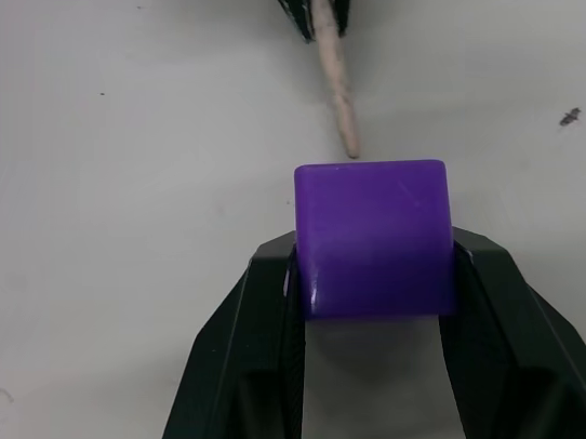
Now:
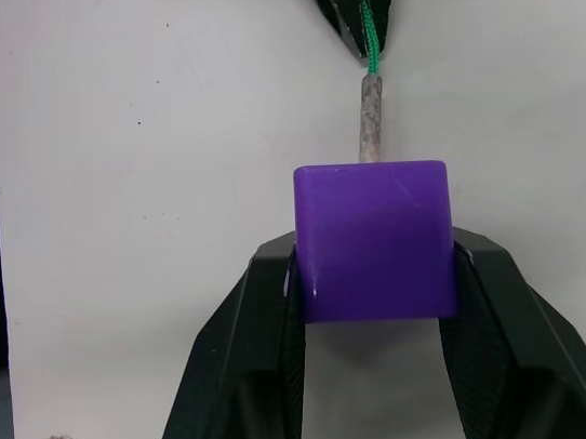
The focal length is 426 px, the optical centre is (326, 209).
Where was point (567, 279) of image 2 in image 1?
hidden
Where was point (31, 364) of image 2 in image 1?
out of view
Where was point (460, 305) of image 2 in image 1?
on the gripper
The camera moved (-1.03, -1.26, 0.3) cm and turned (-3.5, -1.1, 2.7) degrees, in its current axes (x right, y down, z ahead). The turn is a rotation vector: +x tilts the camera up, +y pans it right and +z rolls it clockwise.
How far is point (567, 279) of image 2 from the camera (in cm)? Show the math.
In image 1: hidden, so can't triangulate
Depth: about 9.7 cm
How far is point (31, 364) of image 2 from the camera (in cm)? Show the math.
In image 1: out of view, so can't triangulate
Depth: about 10.0 cm
